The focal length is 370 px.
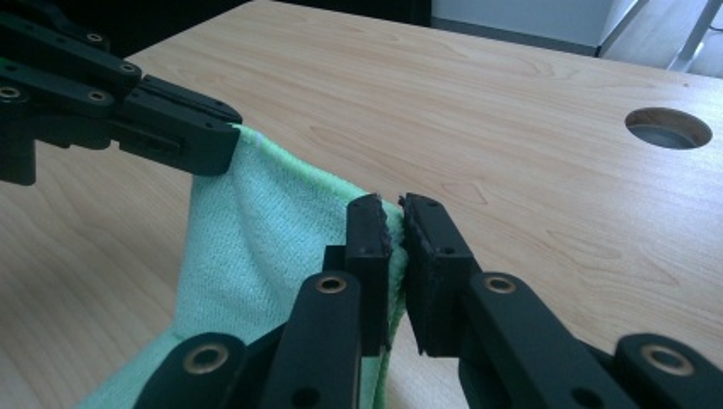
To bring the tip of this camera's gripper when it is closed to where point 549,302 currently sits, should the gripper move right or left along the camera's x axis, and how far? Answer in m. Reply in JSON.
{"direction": "right", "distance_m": 0.084}

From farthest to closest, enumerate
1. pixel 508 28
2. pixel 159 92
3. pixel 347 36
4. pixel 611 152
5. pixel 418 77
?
1. pixel 508 28
2. pixel 347 36
3. pixel 418 77
4. pixel 611 152
5. pixel 159 92

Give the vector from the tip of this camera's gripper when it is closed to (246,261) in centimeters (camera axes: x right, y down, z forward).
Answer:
(-5.4, 1.4, 3.4)

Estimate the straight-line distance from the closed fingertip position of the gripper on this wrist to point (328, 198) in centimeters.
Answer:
2.1

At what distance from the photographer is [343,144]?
0.941 feet

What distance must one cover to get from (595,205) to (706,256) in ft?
0.178

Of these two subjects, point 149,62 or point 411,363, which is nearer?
point 411,363

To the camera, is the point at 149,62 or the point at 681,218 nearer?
the point at 681,218

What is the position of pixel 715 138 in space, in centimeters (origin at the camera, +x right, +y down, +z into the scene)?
(23.4, -4.4, 24.3)

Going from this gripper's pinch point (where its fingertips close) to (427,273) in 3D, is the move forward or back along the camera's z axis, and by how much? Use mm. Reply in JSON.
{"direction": "back", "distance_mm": 36}

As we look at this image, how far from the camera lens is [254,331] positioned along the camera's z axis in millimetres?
146

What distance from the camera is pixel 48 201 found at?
0.922 feet

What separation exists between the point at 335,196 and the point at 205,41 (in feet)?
1.487

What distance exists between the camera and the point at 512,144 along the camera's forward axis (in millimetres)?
263

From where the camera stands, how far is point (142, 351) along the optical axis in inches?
7.21

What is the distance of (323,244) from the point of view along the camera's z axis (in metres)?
0.115

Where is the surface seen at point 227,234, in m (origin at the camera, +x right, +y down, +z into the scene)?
(-0.053, 0.012, 0.149)

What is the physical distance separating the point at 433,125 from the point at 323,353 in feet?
0.849

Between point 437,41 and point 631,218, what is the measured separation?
267mm

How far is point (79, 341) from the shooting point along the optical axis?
196 mm

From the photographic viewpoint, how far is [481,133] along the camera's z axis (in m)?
0.275

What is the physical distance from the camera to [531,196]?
0.745 feet

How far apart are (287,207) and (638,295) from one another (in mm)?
172

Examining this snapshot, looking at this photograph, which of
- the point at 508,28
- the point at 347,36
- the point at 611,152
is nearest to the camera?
the point at 611,152

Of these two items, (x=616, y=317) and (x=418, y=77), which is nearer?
(x=616, y=317)

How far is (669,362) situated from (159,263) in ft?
0.794

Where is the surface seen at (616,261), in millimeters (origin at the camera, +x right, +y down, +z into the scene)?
(133, 29, 190)
